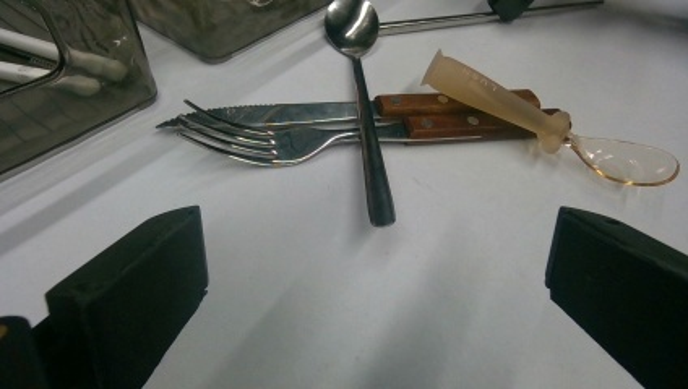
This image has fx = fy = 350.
Which has the lower depth value, the spot at pixel (132, 46) or the spot at pixel (43, 250)? Reply in plain English.
Answer:
That's the spot at pixel (43, 250).
Estimate the distance that separates the spot at pixel (167, 101) and the spot at pixel (447, 363). Answer in cm. Reply in plain English.
Answer:
The distance is about 17.5 cm.
Depth of the spot at pixel (361, 205) from the viewer? Answer in cm. Reply in plain English.
Answer:
Estimated at 15.6 cm.
From where the camera stands, is the spot at pixel (167, 101) or the spot at pixel (447, 363) closer? Reply in plain English.
Answer:
The closer one is the spot at pixel (447, 363).
